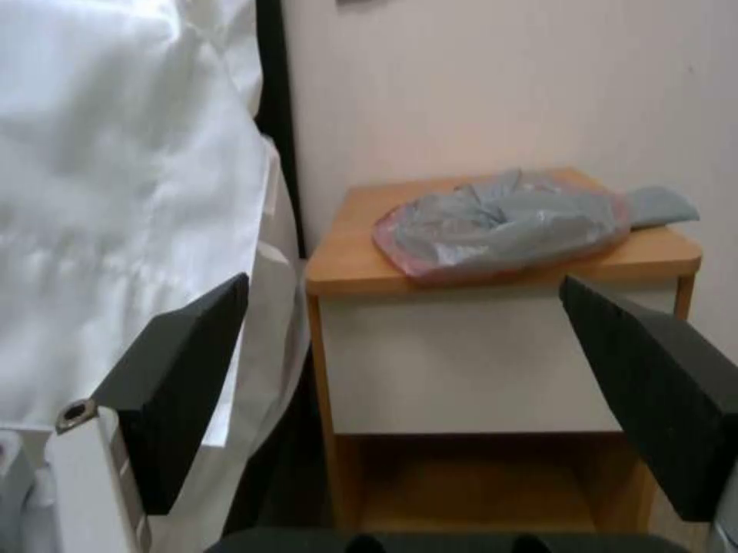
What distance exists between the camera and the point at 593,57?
0.608 metres

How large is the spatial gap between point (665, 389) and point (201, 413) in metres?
0.108

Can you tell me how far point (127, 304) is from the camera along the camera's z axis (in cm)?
14.3

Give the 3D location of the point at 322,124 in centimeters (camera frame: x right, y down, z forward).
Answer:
(-8.8, -20.8, 68.8)

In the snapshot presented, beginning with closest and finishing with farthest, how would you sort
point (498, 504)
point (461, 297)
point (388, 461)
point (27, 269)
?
point (27, 269) < point (461, 297) < point (498, 504) < point (388, 461)

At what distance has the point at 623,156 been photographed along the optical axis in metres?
0.648

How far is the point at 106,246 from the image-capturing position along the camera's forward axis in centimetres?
14.0

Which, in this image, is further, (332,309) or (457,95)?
(457,95)

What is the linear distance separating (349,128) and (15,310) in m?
0.608

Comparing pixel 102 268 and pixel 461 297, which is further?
pixel 461 297

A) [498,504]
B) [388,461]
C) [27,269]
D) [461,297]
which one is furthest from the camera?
[388,461]

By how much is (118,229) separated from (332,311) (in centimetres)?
28.0

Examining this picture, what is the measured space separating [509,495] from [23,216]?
688mm

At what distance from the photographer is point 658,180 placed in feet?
2.143

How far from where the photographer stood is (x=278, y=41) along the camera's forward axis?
0.623m

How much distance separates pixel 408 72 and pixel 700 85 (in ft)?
1.544

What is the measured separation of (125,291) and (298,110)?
0.592m

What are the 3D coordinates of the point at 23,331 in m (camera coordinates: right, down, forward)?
(-0.114, 0.014, 0.122)

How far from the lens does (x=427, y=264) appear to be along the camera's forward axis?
354 millimetres

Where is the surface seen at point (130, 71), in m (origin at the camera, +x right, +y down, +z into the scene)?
(-0.091, -0.058, 0.141)

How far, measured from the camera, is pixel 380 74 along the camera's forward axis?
0.653 metres

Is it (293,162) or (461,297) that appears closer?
(461,297)

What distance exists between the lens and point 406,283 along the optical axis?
377 mm
